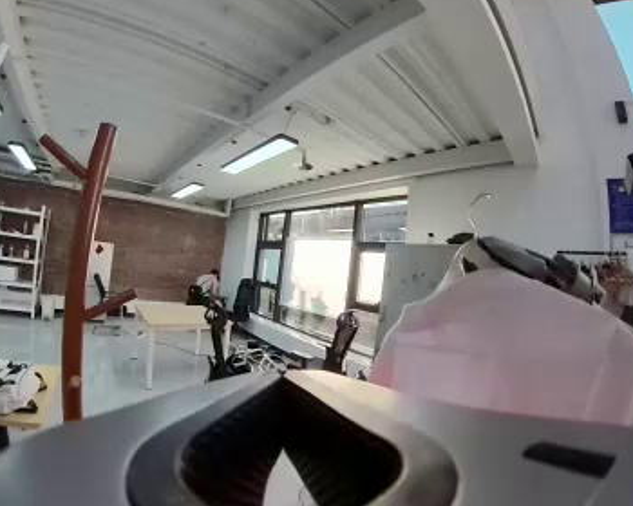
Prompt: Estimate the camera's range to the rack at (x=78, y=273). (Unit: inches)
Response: 11.7 inches

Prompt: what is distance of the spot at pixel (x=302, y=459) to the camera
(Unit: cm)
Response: 9.0 centimeters

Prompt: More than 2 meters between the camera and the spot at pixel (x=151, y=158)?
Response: yes

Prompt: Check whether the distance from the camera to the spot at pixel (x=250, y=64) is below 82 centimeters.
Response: no

